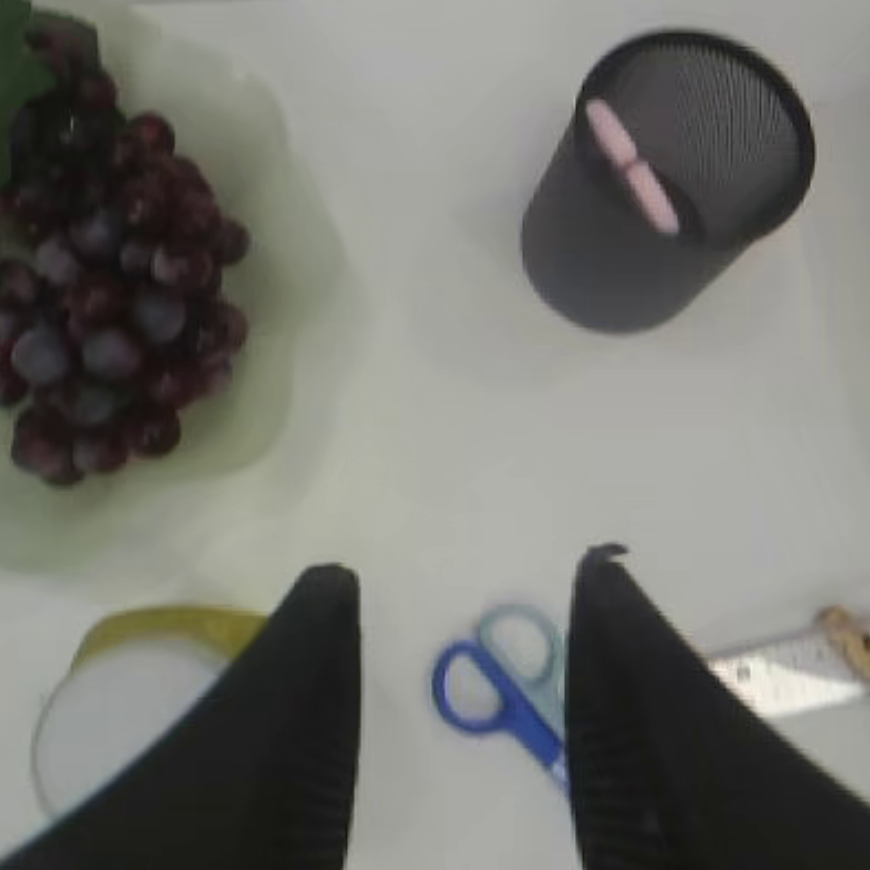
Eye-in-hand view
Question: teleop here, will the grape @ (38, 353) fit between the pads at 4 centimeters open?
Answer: Yes.

